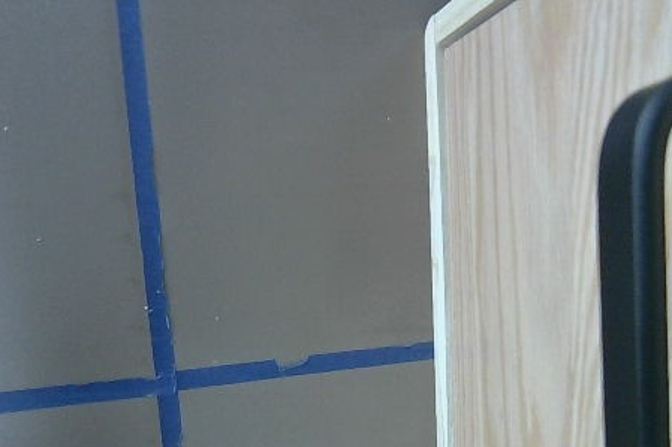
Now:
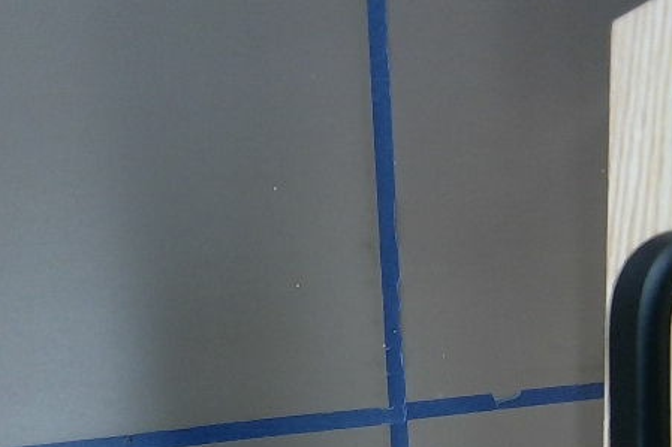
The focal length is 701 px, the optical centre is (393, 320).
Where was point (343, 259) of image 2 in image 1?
[92, 210]
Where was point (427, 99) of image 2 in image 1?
[184, 33]
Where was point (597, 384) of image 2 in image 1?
[395, 348]
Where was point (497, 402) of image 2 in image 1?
[281, 369]
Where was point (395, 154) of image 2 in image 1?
[149, 93]
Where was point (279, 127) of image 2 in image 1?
[6, 58]
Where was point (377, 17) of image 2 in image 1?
out of view
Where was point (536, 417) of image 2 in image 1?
[326, 385]
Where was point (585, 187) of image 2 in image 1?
[369, 136]
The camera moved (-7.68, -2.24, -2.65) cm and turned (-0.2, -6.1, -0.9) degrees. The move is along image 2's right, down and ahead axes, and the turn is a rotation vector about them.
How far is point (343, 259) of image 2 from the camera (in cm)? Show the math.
Match in image 1: (92, 210)
Lens distortion: small
Corrected for the turn = (92, 210) rotated by (0.2, 6.1, 0.9) degrees = (178, 208)
Disparity in x = 178 - 343 = -165 px
Pixels from centre = 178 - 393 = -215 px
Depth = (focal length * move right - pixels from centre * move ahead) / disparity = (701 * (-7.68) - (-215) * (-2.65)) / (-165) = (-5383.68 - 569.75) / (-165) = -5953.43 / (-165) = 36.1 cm
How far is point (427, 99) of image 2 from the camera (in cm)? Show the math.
Match in image 1: (184, 33)
Lens distortion: small
Corrected for the turn = (184, 33) rotated by (0.2, 6.1, 0.9) degrees = (267, 35)
Disparity in x = 267 - 427 = -160 px
Pixels from centre = 267 - 393 = -126 px
Depth = (focal length * move right - pixels from centre * move ahead) / disparity = (701 * (-7.68) - (-126) * (-2.65)) / (-160) = (-5383.68 - 333.9) / (-160) = -5717.58 / (-160) = 35.7 cm
